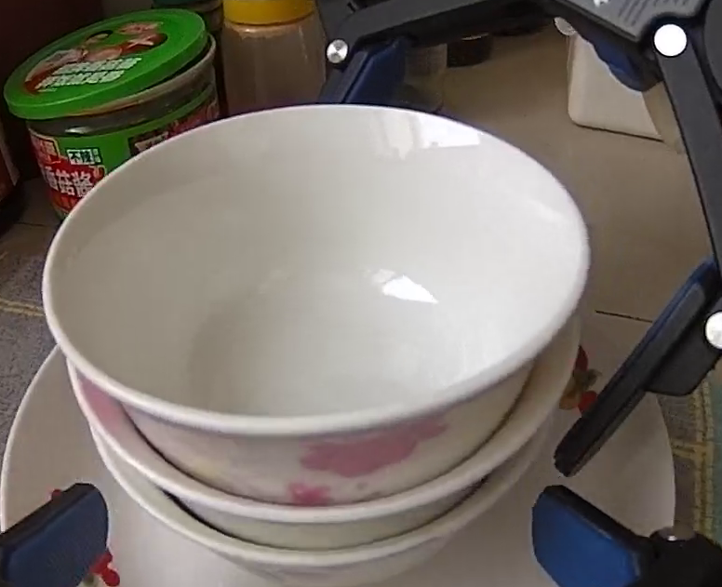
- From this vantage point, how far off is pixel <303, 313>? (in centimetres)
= 16.4
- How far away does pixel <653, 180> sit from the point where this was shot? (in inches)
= 14.0
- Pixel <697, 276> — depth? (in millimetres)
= 131
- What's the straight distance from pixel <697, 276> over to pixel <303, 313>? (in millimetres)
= 90
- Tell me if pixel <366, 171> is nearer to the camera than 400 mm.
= Yes
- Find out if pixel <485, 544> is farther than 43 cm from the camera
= No
